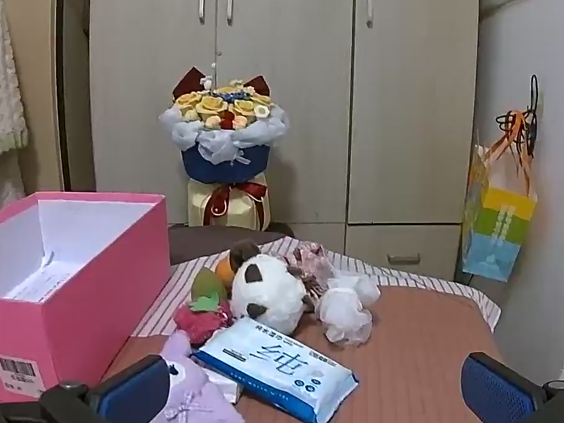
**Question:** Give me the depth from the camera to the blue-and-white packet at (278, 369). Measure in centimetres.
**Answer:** Roughly 37cm

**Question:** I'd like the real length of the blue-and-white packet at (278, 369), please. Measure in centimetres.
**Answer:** Roughly 12cm

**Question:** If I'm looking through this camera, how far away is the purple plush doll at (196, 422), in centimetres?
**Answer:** Roughly 31cm

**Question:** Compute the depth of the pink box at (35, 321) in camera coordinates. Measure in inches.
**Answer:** Roughly 11in

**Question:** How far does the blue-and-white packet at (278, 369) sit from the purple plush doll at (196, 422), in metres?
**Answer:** Roughly 0.09m

